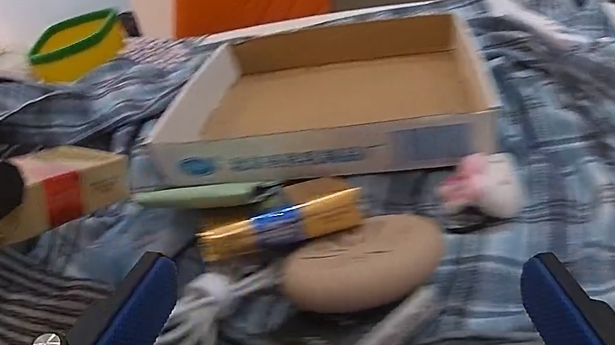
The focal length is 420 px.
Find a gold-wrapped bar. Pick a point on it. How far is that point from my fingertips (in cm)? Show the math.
Where the fingertips would meet: at (352, 249), depth ≈ 12.9 cm
Gold-wrapped bar: at (324, 205), depth ≈ 21.1 cm
Forward = object depth - fingertip depth = 21.1 - 12.9 = 8.2 cm
Right of the fingertips ≈ -1.4 cm
Down from the fingertips ≈ -0.1 cm
Distance = sqrt(forward^2 + right^2 + down^2) = sqrt(8.2^2 + (-1.4)^2 + (-0.1)^2) = 8.3 cm
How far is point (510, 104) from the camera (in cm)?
30.9
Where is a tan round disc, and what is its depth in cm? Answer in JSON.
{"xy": [377, 263], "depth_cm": 17.2}
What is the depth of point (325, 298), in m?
0.17
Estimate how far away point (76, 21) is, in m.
0.51
